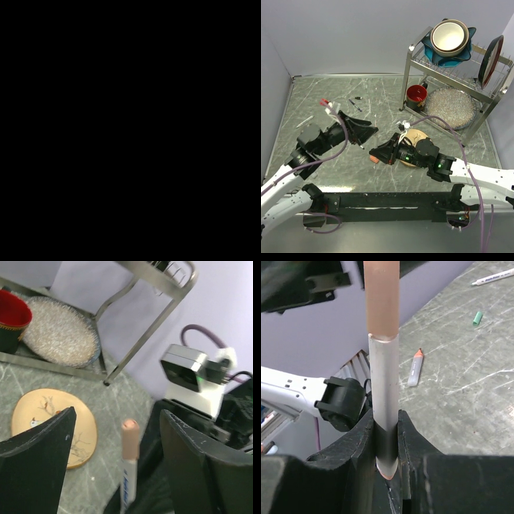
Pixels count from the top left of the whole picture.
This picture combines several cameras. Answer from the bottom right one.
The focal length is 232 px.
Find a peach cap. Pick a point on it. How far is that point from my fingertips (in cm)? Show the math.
Where the fingertips would meet: at (387, 415), depth ≈ 14.9 cm
Peach cap: at (380, 291), depth ≈ 7.9 cm
Forward = object depth - fingertip depth = 7.9 - 14.9 = -7.0 cm
Right of the fingertips ≈ 0.0 cm
Down from the fingertips ≈ -5.1 cm
Distance = sqrt(forward^2 + right^2 + down^2) = sqrt((-7.0)^2 + 0.0^2 + (-5.1)^2) = 8.7 cm
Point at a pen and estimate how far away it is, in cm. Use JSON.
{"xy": [383, 383], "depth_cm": 10.1}
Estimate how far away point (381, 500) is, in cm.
40.6
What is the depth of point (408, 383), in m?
0.521
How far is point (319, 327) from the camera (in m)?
0.635
